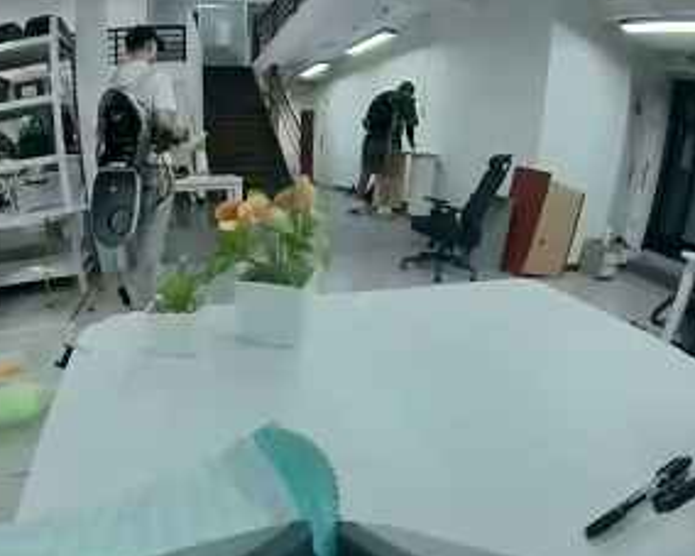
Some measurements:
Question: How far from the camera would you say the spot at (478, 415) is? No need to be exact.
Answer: 27 cm

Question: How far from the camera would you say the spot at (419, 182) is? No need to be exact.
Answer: 433 cm

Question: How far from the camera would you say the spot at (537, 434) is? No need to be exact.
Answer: 25 cm

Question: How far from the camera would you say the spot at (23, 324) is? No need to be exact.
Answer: 183 cm

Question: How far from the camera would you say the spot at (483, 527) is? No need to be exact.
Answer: 17 cm

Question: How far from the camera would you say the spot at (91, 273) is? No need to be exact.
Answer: 274 cm

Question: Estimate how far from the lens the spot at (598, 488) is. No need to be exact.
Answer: 20 cm

